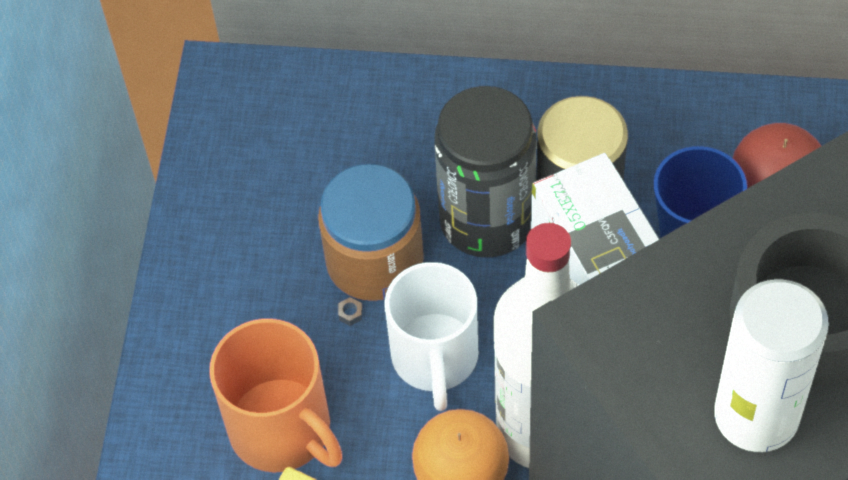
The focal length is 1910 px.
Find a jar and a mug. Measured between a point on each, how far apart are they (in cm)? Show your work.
Jar: pixel (485, 171), depth ≈ 151.6 cm
Mug: pixel (432, 316), depth ≈ 160.4 cm
Offset across the image ≈ 12.6 cm
Depth offset = 160.4 − 151.6 = 8.8 cm
Distance = √(offset across the image² + depth offset²) = √(12.6² + 8.8²) = 15.4 cm
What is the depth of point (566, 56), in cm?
194.0
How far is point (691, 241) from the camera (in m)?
1.269
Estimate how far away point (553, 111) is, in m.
1.576
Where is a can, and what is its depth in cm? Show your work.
Pixel: (770, 364)
Edges: (726, 352), (812, 379)
Apparent size = √((812 − 726)² + (379 − 352)²) = 90 px
True size ≈ 5.2 cm
Depth = focal length × true size / apparent size = 1910 × 5.2 / 90 = 110.4 cm
